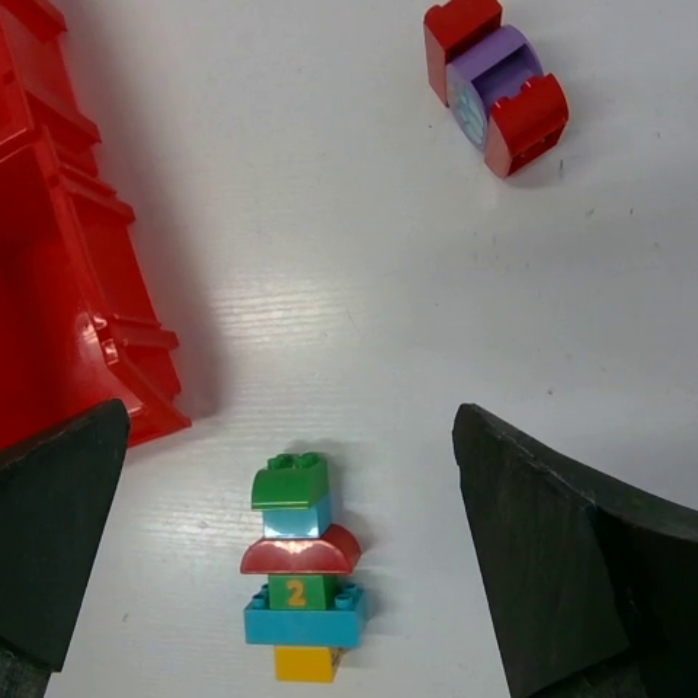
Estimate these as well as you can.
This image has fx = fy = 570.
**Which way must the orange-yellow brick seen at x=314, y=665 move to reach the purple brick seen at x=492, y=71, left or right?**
right

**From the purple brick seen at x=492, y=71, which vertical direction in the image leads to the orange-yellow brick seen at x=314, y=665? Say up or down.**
down

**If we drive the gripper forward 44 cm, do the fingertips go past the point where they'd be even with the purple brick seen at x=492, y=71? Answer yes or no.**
yes

